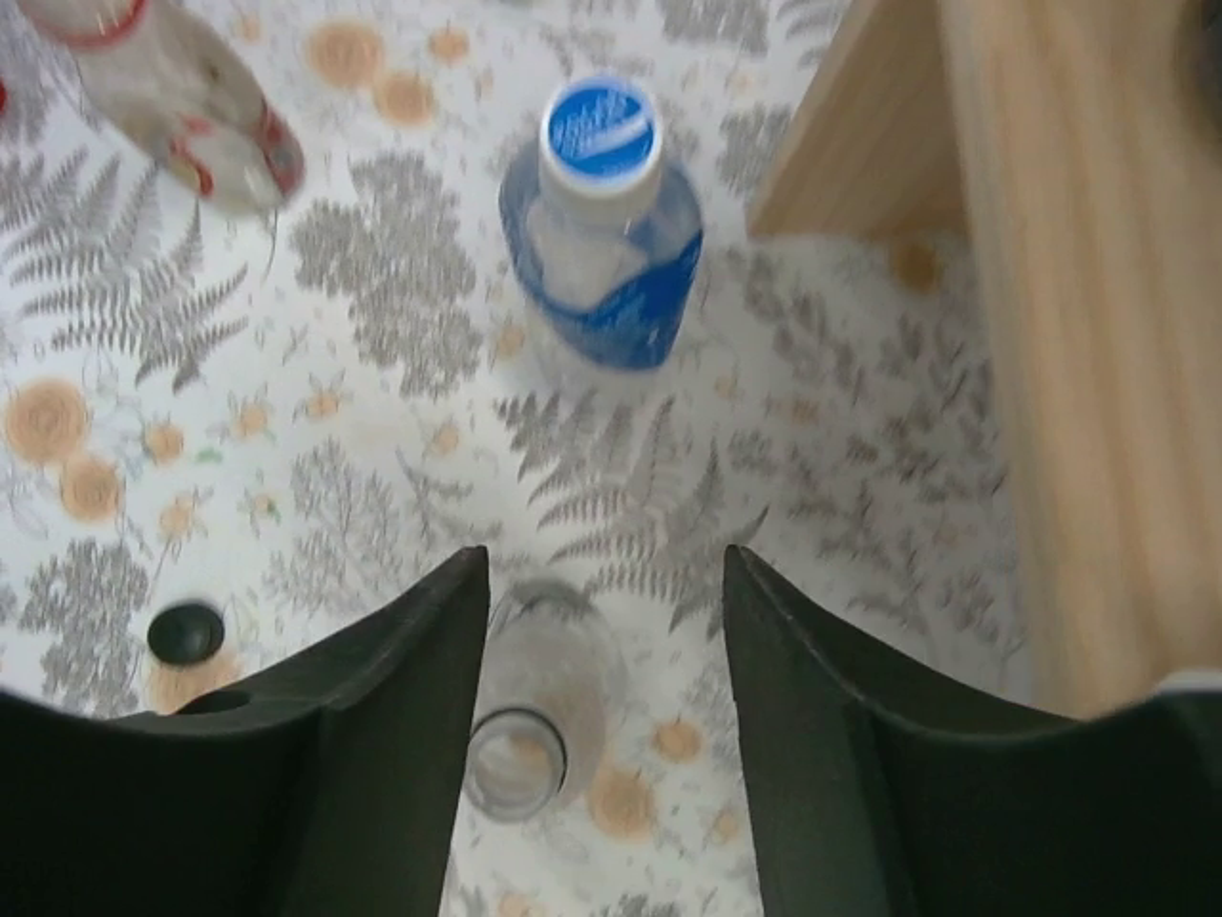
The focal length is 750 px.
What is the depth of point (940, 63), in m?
0.251
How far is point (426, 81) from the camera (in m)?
0.392
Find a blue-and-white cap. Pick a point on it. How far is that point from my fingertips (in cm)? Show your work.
Where the fingertips would meet: pixel (604, 563), depth ≈ 14.9 cm
Blue-and-white cap: pixel (600, 128), depth ≈ 17.0 cm
Ahead = object depth − fingertip depth = 17.0 − 14.9 = 2.1 cm
Right of the fingertips ≈ -0.1 cm
Down from the fingertips ≈ -9.6 cm
Straight-line distance = √(ahead² + right² + down²) = √(2.1² + (-0.1)² + (-9.6)²) = 9.8 cm
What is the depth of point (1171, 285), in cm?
16.9
